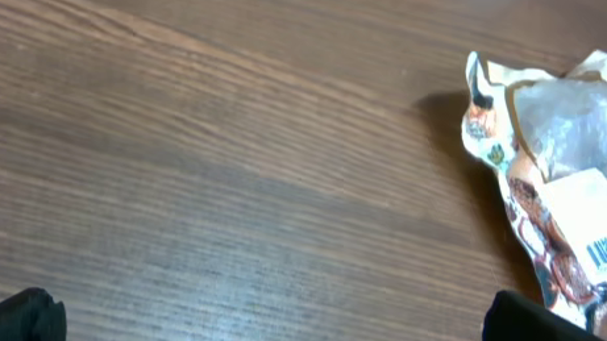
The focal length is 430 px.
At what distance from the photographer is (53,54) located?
0.574 feet

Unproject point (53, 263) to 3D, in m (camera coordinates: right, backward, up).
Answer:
(-0.085, -0.137, -0.032)

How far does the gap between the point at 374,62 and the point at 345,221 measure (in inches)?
4.43

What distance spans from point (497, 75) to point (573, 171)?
0.216 feet

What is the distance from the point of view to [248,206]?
0.179 m

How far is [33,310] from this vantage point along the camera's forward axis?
82mm

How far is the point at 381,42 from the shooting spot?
0.901ft

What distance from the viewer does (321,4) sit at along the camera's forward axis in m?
0.271

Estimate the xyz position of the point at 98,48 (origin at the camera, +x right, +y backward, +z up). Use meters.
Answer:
(-0.094, -0.186, 0.056)

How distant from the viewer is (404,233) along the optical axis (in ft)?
0.676

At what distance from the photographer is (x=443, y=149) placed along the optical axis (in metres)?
0.247

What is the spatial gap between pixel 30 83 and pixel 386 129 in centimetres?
17.2

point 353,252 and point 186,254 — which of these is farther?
point 353,252

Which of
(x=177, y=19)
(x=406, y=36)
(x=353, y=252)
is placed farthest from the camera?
(x=406, y=36)

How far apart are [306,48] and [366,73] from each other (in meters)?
0.039

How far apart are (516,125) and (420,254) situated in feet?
0.312

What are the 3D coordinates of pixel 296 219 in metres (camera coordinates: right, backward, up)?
(-0.003, -0.186, -0.021)

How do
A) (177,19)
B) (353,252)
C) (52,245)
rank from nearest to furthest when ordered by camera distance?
(52,245), (353,252), (177,19)

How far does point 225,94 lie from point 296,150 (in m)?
0.044

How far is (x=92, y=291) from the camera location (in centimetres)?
13.9

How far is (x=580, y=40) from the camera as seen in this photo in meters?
0.394

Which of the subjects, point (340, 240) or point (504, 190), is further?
point (504, 190)
